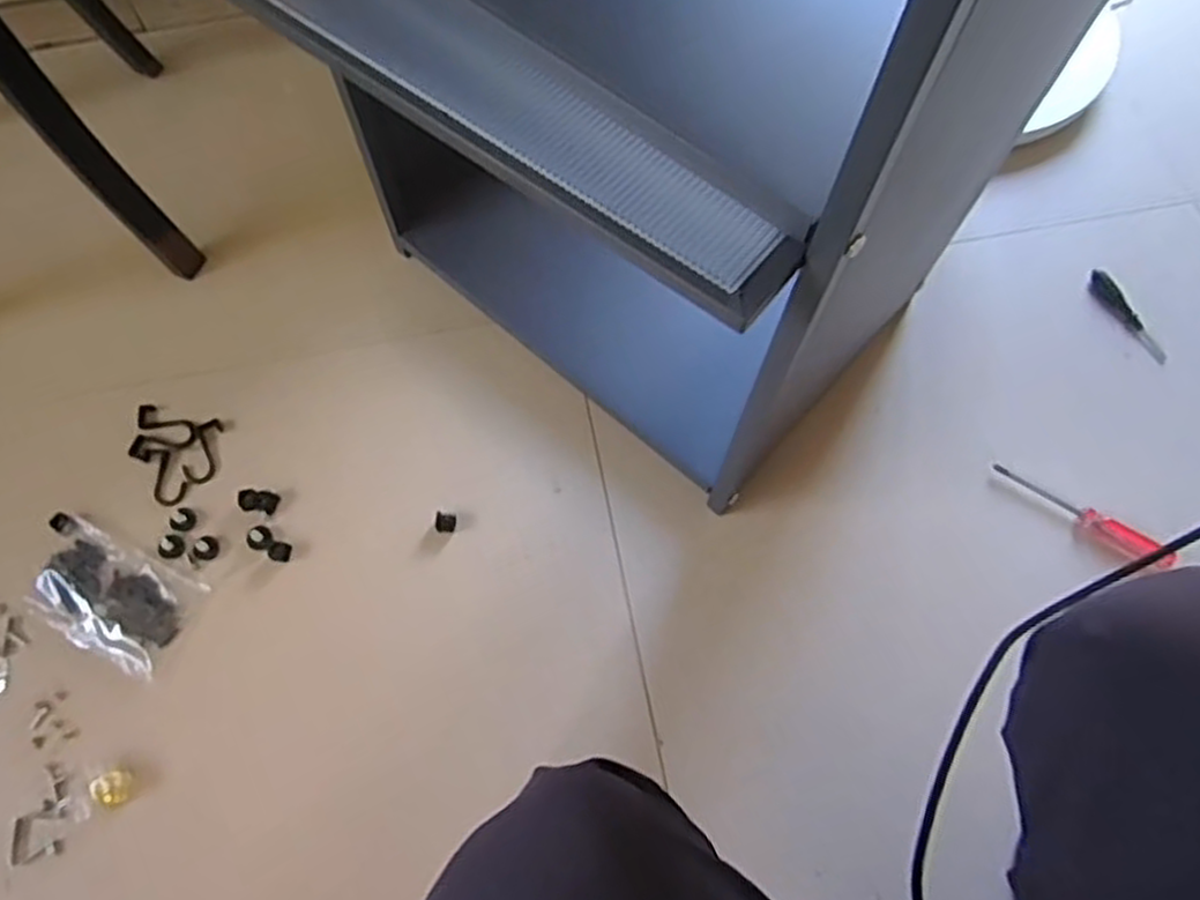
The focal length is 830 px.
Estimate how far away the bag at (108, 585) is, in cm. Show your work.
Edge pixels: (44, 563), (178, 638)
Real size across the line of sight ≈ 12.6 cm
Size in pixels = √((178 − 44)² + (638 − 563)²) = 154 px
Depth = focal length × real size ÷ size in pixels = 830 × 12.6 ÷ 154 = 67.9 cm
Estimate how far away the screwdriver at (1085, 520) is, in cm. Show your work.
Edge pixels: (991, 469), (1176, 562)
Real size across the line of sight ≈ 16.6 cm
Size in pixels = √((1176 − 991)² + (562 − 469)²) = 207 px
Depth = focal length × real size ÷ size in pixels = 830 × 16.6 ÷ 207 = 66.6 cm
